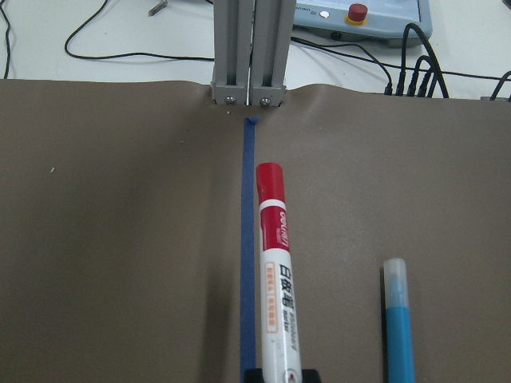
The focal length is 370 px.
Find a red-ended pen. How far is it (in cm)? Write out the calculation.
Pixel: (279, 326)
Edge pixels: (260, 274), (291, 272)
Apparent size = √((291 − 260)² + (274 − 272)²) = 31 px
Actual size ≈ 1.4 cm
Depth = focal length × actual size ÷ apparent size = 370 × 1.4 ÷ 31 = 16.7 cm
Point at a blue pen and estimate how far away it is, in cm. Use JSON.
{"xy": [400, 353], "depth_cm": 23.4}
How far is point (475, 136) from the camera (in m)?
0.36
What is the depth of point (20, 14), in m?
0.60
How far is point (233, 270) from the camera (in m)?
0.27
